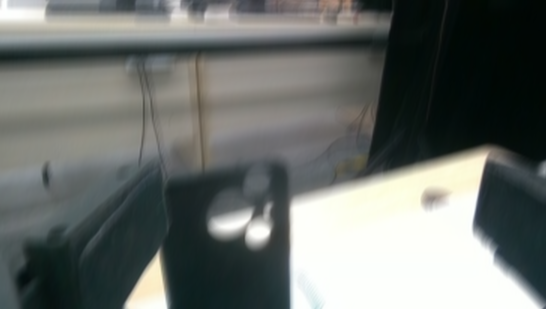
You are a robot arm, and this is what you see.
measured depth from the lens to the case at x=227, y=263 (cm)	20.2
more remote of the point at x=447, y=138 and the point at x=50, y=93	point at x=447, y=138
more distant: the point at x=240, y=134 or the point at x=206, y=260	point at x=240, y=134
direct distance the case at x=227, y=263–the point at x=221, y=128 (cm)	138.3
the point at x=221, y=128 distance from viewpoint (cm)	155.5
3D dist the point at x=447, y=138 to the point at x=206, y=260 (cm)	145.5
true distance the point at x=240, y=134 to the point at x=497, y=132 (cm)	140.3
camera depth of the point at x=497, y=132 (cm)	115.1
